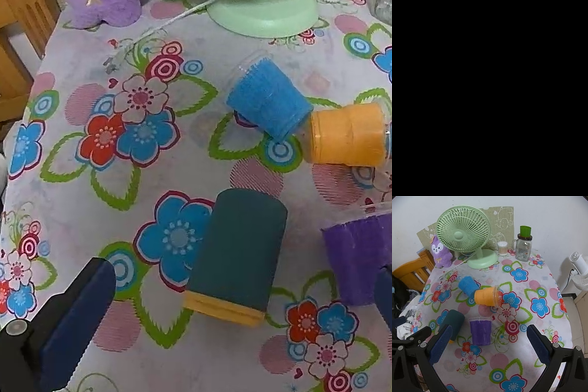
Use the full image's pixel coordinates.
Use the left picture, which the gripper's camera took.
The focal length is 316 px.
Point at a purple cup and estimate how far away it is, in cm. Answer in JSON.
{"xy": [360, 257], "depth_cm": 23.2}
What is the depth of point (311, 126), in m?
0.300
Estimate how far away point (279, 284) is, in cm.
27.8
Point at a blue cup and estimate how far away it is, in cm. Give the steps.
Pixel: (270, 103)
Edges: (242, 77), (298, 129)
Size in the image = √((298 − 242)² + (129 − 77)²) = 76 px
Real size ≈ 7.6 cm
Distance = focal length × real size ÷ size in the image = 316 × 7.6 ÷ 76 = 31.6 cm
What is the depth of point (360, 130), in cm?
28.2
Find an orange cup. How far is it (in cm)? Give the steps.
Pixel: (348, 133)
Edges: (345, 105), (345, 165)
Size in the image = 165 − 105 = 60 px
Real size ≈ 5.9 cm
Distance = focal length × real size ÷ size in the image = 316 × 5.9 ÷ 60 = 31.1 cm
